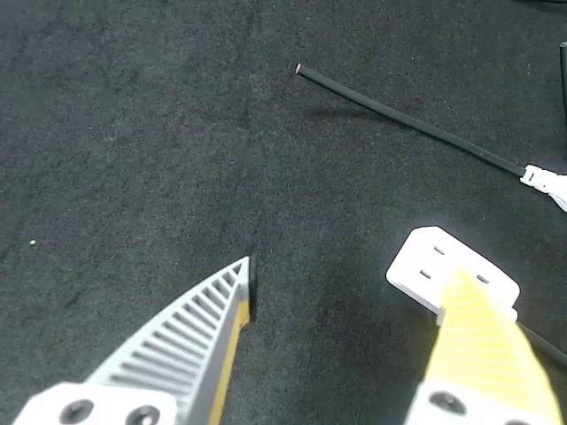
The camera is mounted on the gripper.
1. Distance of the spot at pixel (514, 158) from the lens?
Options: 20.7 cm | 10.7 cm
20.7 cm
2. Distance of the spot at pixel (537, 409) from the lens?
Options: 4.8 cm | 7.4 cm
7.4 cm
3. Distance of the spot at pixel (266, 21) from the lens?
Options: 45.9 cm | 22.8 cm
22.8 cm
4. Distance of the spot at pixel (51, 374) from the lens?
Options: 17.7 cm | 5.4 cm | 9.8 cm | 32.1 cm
17.7 cm
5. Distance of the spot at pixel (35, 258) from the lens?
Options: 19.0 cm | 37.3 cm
19.0 cm
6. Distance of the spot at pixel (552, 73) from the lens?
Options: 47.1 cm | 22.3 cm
22.3 cm
